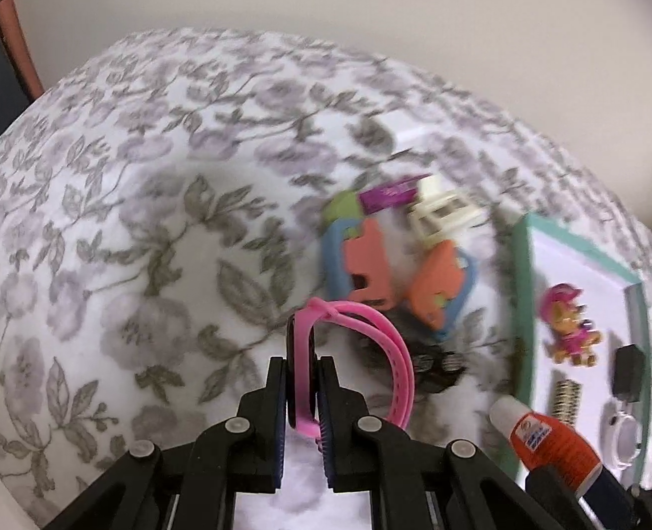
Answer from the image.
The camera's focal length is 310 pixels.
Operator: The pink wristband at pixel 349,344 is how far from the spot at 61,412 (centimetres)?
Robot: 21.9 cm
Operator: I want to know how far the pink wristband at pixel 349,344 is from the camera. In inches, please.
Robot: 7.6 in
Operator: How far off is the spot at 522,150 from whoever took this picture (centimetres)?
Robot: 32.6 cm
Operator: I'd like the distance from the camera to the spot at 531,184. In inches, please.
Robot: 11.7 in
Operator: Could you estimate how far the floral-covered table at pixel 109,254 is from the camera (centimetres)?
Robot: 20.2 cm
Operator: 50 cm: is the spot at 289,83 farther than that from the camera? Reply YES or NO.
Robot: NO
